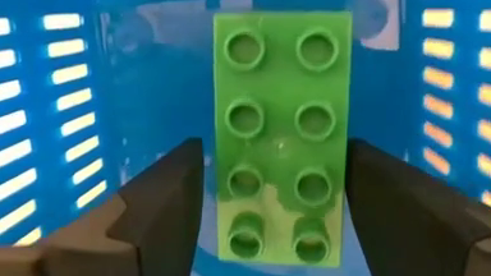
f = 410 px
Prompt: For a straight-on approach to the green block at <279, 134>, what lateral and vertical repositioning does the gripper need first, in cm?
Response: Left by 0.1 cm, up by 0.9 cm

